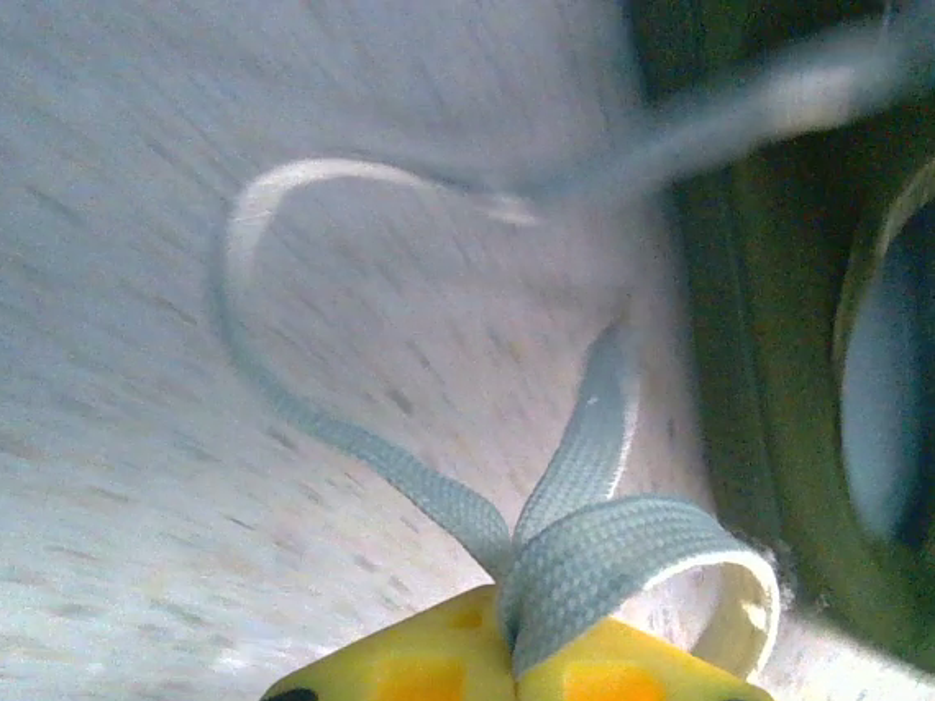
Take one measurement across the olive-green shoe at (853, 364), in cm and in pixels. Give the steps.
True size ~ 12.4 cm
Edge pixels: (853, 125), (853, 636)
Size in pixels = 636 - 125 = 511 px
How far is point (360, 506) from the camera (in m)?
0.150
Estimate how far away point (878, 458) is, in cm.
15.8
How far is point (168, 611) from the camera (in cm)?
14.0
